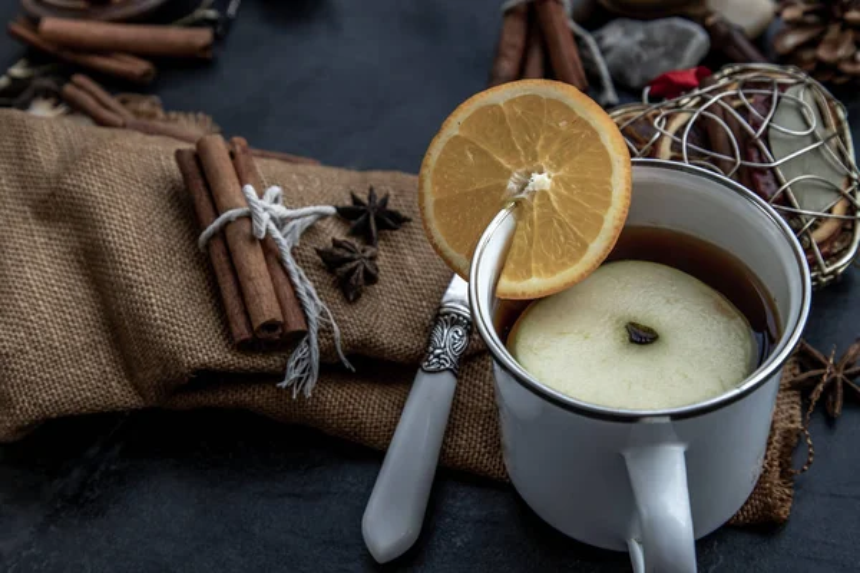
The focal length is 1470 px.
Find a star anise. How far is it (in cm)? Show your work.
Pixel: (371, 217)
Edges: (337, 211), (409, 221)
Apparent size = √((409 - 337)² + (221 - 211)²) = 73 px
Actual size ≈ 2.5 cm
Depth = focal length × actual size / apparent size = 1470 × 2.5 / 73 = 50.3 cm
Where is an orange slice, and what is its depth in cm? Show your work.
Pixel: (533, 175)
Edges: (427, 149), (625, 215)
Apparent size = √((625 - 427)² + (215 - 149)²) = 209 px
Actual size ≈ 6.0 cm
Depth = focal length × actual size / apparent size = 1470 × 6.0 / 209 = 42.2 cm
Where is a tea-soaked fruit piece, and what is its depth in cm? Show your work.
Pixel: (637, 338)
Edges: (510, 335), (754, 341)
Apparent size = √((754 - 510)² + (341 - 335)²) = 244 px
Actual size ≈ 7.0 cm
Depth = focal length × actual size / apparent size = 1470 × 7.0 / 244 = 42.2 cm
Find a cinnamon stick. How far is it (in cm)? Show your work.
Pixel: (271, 248)
Edges: (237, 138), (297, 341)
Apparent size = √((297 - 237)² + (341 - 138)²) = 212 px
Actual size ≈ 7.1 cm
Depth = focal length × actual size / apparent size = 1470 × 7.1 / 212 = 49.2 cm
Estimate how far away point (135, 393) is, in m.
0.490
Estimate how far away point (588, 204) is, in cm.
41.8
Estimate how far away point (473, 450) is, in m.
0.479
